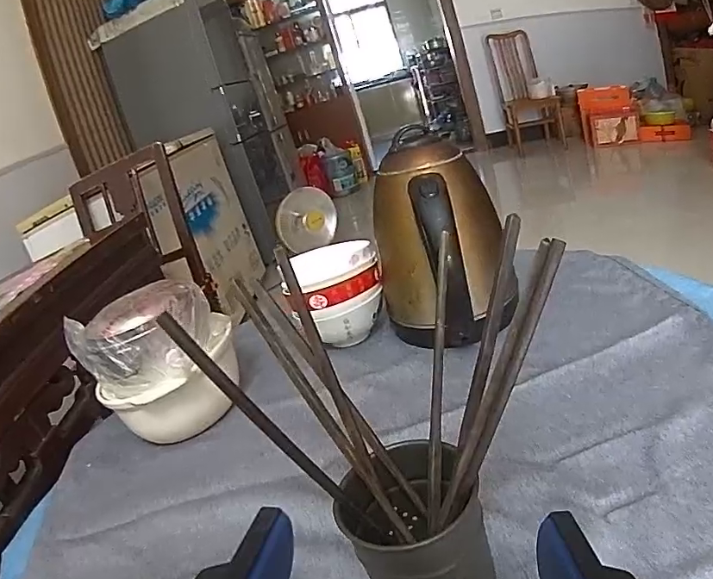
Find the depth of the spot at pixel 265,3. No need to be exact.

4233 mm.

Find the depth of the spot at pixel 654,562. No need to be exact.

265 mm.

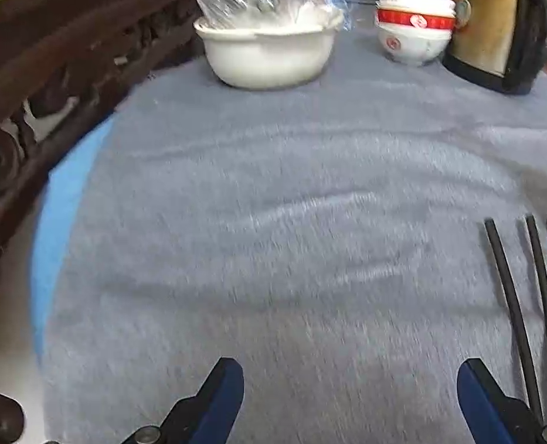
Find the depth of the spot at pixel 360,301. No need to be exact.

203 mm.

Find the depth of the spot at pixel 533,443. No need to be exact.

53 mm.

